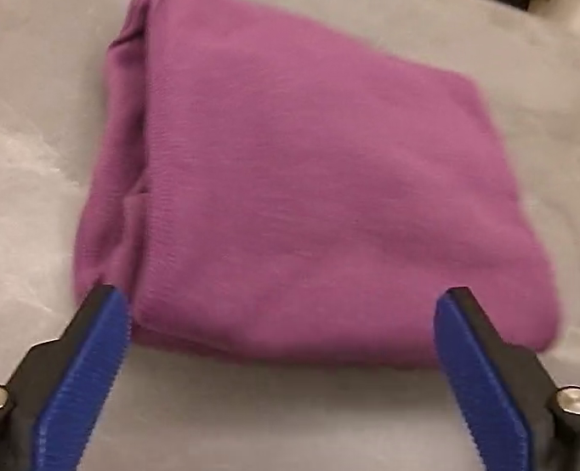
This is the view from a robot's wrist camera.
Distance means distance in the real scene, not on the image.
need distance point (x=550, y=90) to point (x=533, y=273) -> approx. 29.5 cm
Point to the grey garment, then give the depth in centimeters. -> no grey garment visible
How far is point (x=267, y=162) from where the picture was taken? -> approx. 19.1 cm
